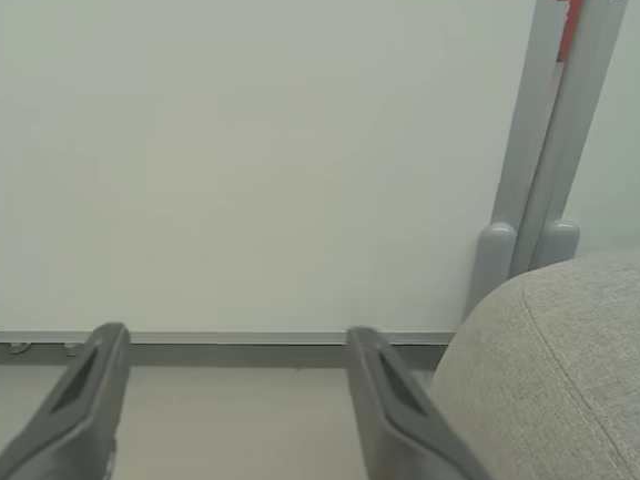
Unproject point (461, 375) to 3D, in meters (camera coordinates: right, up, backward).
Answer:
(0.098, -0.094, -0.389)

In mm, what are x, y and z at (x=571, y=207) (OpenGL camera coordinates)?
(275, 31, -675)

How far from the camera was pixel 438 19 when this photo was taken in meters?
0.58

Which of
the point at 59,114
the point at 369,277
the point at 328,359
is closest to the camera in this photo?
the point at 59,114

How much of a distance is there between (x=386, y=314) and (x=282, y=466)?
9.27 inches

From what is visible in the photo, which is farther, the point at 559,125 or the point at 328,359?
the point at 328,359

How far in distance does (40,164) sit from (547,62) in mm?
546

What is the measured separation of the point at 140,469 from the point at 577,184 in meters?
0.59

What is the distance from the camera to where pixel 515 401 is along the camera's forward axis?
0.32 metres

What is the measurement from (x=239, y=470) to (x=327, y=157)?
0.38m

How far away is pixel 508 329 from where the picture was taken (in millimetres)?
369

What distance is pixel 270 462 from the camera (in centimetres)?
63.0

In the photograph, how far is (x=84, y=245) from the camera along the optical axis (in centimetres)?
66.0

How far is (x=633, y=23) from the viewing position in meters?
0.60

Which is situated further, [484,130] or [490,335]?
[484,130]

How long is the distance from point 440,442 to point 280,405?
0.68m

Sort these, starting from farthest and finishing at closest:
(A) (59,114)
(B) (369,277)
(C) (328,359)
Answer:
(C) (328,359), (B) (369,277), (A) (59,114)

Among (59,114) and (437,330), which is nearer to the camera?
(59,114)

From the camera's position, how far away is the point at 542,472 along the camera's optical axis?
0.920 feet

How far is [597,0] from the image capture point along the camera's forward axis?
1.933ft

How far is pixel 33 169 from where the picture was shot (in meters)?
0.62

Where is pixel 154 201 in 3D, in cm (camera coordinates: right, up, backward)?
(-19.5, 4.8, -64.1)

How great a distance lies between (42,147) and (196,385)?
0.38m
